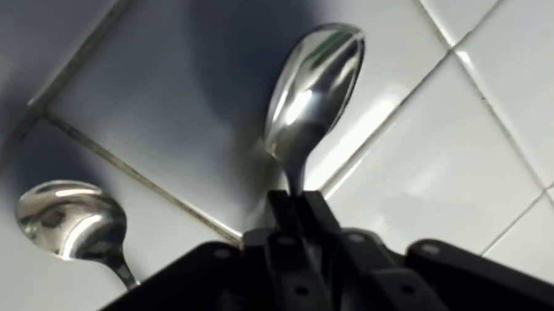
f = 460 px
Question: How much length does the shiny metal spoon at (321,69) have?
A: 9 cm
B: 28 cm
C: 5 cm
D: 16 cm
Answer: C

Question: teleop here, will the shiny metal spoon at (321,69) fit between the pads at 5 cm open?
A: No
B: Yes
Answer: B

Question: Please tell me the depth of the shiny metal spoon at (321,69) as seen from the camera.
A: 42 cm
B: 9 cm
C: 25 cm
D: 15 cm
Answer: D

